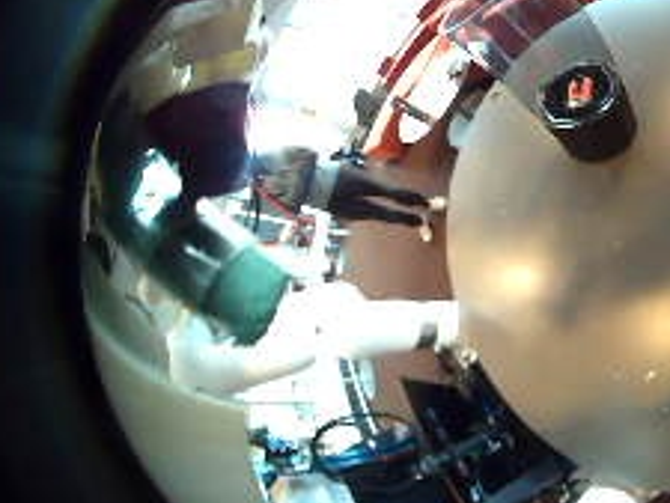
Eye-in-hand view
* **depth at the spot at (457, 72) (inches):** 43.0
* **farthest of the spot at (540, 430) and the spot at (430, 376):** spot at (430, 376)
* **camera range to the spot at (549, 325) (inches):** 7.4
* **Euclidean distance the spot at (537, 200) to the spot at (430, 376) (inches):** 73.7
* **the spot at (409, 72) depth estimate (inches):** 91.0
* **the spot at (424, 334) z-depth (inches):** 15.0
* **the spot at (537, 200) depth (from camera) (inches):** 9.0
